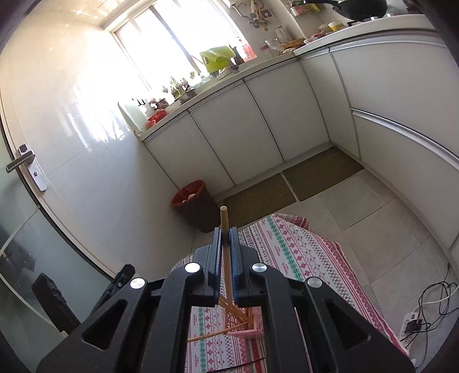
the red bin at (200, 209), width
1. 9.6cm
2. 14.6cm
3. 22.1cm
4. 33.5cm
3. 22.1cm

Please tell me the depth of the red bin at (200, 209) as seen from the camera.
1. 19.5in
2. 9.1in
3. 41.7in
3. 41.7in

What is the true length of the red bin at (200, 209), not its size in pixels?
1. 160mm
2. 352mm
2. 352mm

